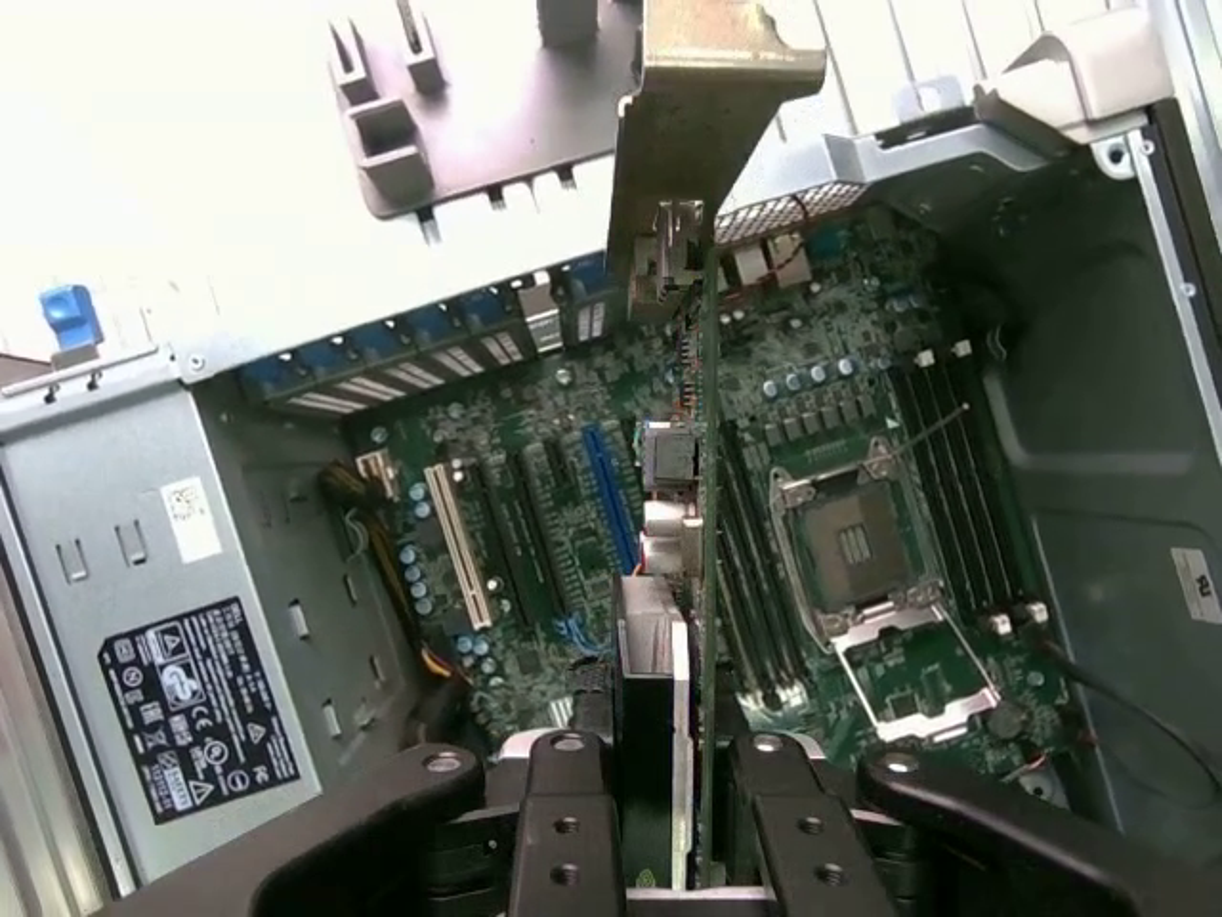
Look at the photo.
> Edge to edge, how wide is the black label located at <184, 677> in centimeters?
About 4.9 cm.
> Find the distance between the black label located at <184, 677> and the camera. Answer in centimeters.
I'd say 24.5 cm.
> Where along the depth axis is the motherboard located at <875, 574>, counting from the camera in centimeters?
About 39.6 cm from the camera.
